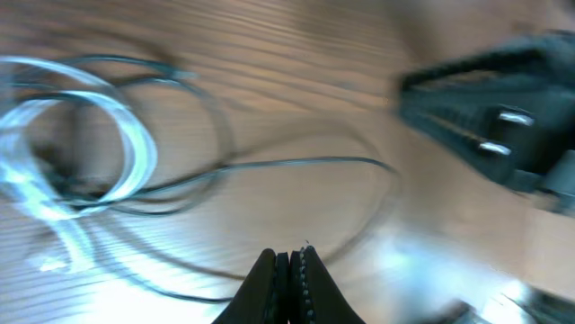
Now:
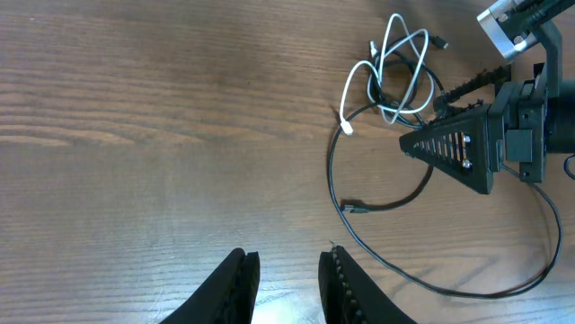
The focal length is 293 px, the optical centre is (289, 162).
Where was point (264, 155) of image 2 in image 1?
[103, 134]
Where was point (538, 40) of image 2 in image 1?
moved
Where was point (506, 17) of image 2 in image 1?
moved
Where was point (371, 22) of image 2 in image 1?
out of view
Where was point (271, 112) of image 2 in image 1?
[114, 67]
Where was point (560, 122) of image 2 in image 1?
moved
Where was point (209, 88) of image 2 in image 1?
out of view
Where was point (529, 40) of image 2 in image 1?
moved
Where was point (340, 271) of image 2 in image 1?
on the gripper
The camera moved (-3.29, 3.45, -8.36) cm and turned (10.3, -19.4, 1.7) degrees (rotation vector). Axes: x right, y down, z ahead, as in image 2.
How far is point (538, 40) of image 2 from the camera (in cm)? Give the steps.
In image 1: it moved, so can't triangulate
Depth by eye ≈ 19.7 cm
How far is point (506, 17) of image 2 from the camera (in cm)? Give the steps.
In image 1: it moved, so can't triangulate
Depth by eye ≈ 20.0 cm
